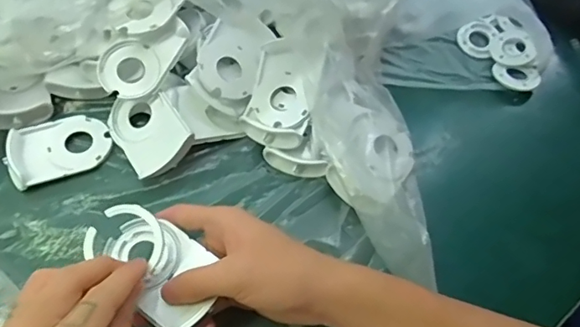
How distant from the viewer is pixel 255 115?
0.43m

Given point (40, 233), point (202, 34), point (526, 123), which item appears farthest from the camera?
point (526, 123)

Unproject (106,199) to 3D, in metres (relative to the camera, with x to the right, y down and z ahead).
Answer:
(-0.149, 0.029, 0.409)

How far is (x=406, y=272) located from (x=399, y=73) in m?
0.21

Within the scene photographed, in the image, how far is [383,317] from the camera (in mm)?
310

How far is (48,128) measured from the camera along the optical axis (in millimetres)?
440

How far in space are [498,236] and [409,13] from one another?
0.765 feet

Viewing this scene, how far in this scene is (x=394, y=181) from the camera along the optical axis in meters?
0.41

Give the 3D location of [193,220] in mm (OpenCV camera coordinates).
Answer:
(-67, 39, 350)

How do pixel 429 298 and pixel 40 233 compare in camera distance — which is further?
pixel 40 233

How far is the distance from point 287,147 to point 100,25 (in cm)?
20.0

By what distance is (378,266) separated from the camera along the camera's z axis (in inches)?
15.00

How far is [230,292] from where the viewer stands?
308 mm

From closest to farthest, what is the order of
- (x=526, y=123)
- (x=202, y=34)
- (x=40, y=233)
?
(x=40, y=233)
(x=202, y=34)
(x=526, y=123)

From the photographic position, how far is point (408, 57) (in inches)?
20.04

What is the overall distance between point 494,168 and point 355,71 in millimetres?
156

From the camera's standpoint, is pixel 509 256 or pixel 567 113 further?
pixel 567 113

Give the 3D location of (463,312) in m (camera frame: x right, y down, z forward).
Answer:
(0.112, 0.096, 0.324)

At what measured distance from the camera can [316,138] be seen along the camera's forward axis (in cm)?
40.6

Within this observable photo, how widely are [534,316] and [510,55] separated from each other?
24.8 centimetres

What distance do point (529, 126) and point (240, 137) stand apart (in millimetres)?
278

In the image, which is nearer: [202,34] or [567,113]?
[202,34]

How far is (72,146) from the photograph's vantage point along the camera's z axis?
438 mm
